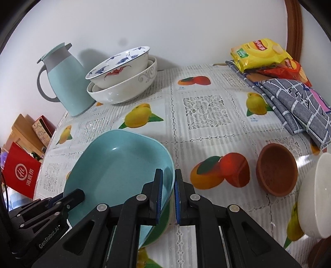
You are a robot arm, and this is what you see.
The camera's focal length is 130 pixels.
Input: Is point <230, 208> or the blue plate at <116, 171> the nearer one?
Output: Point <230, 208> sits closer.
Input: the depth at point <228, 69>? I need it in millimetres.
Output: 317 millimetres from the camera.
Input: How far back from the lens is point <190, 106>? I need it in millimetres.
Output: The depth is 239 millimetres.
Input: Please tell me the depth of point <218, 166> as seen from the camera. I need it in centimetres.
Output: Around 16.1 centimetres.
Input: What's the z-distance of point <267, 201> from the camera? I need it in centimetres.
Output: Somewhere near 11.6 centimetres.
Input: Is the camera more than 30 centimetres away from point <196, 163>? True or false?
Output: False
